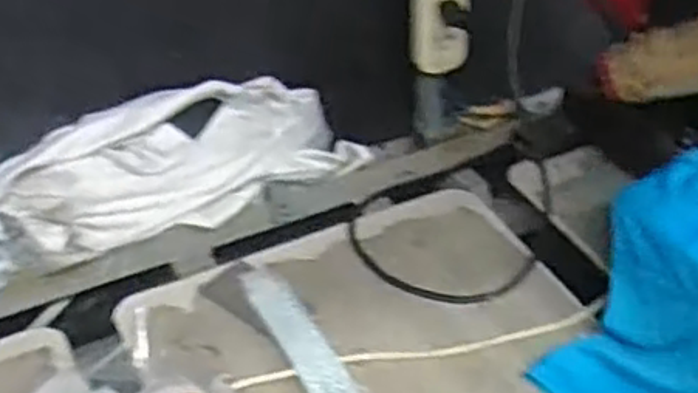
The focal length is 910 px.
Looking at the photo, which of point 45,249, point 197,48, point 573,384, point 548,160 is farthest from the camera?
point 197,48

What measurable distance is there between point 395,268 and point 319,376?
0.167 meters

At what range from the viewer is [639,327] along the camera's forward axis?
803 mm

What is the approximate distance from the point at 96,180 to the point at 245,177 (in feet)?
0.496

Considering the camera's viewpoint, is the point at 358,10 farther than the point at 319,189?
Yes

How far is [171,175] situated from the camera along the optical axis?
0.964 metres

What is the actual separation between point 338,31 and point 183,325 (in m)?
0.505

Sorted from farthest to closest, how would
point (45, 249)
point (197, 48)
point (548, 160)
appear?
point (197, 48) → point (548, 160) → point (45, 249)

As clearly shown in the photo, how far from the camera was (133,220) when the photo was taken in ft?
3.159

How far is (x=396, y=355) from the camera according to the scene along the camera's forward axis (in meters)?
0.836

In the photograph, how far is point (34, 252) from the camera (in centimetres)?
96.3

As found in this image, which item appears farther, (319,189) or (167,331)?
(319,189)

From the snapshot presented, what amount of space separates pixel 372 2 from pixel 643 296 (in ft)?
1.940

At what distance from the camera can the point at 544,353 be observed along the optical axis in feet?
2.740

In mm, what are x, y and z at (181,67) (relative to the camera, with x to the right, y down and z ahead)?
(-216, -167, 1214)

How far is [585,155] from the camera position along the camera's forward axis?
105.5 cm

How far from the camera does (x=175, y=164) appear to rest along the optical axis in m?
0.963

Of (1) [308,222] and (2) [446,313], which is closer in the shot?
(2) [446,313]

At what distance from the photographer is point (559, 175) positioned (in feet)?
3.451

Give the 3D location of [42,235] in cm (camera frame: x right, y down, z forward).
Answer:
(-31.2, 4.1, 95.7)

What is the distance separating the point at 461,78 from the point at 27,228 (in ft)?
1.711

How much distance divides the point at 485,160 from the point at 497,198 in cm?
5.9

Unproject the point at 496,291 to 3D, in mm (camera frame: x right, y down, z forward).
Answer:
(147, 95, 902)
